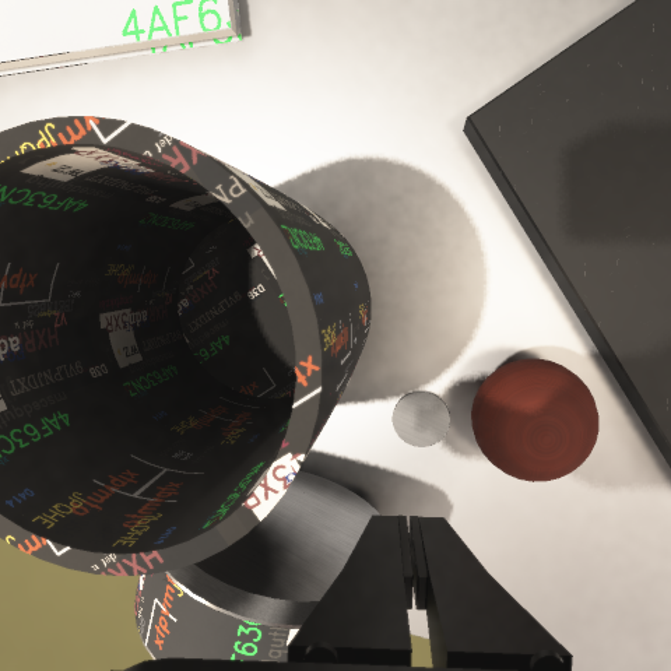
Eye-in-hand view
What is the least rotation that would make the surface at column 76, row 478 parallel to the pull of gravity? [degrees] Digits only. 0
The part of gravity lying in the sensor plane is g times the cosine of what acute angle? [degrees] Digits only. 77
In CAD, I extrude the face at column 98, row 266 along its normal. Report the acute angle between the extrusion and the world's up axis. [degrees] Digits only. 89
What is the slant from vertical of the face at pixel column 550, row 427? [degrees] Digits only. 80
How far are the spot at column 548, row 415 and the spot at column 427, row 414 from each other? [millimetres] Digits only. 56
